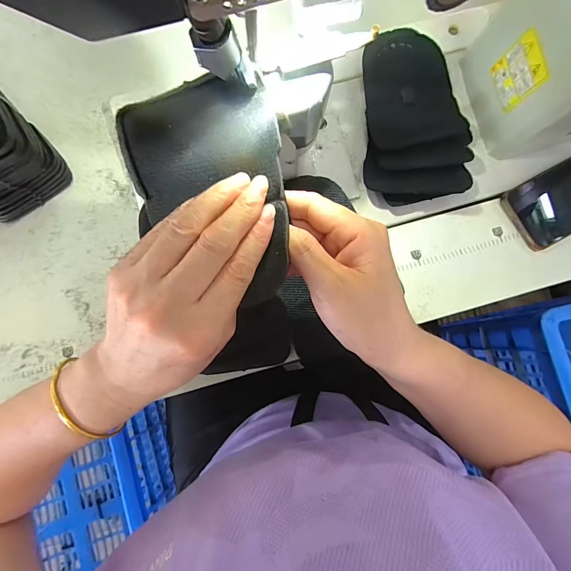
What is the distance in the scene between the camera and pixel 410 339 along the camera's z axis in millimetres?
210

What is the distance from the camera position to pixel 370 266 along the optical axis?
0.196 meters

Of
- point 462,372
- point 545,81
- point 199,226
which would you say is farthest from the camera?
point 545,81

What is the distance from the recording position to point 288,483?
0.726 ft

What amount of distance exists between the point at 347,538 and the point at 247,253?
16.9 cm

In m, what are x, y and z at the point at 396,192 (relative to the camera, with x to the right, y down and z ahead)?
(0.115, -0.096, 0.353)

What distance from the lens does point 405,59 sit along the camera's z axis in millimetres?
381

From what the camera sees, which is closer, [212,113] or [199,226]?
[199,226]

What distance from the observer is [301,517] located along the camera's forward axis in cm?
20.5

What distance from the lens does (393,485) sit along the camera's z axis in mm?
205

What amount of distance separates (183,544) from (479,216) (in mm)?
413

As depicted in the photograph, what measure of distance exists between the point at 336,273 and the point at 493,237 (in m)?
0.292

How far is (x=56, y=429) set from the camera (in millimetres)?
217

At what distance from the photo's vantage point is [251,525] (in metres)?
0.202

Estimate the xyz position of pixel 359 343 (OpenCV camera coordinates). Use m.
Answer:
(0.043, 0.035, 0.202)

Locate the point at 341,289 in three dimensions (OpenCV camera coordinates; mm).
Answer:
(32, 2, 194)

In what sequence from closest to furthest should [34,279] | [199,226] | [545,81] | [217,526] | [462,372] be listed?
1. [199,226]
2. [217,526]
3. [462,372]
4. [545,81]
5. [34,279]

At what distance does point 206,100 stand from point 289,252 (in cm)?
10.9

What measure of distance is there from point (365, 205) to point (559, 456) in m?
0.283

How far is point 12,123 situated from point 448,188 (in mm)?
441

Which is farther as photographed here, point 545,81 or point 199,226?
point 545,81

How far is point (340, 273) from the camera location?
19.5 cm

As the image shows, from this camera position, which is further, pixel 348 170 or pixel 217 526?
pixel 348 170
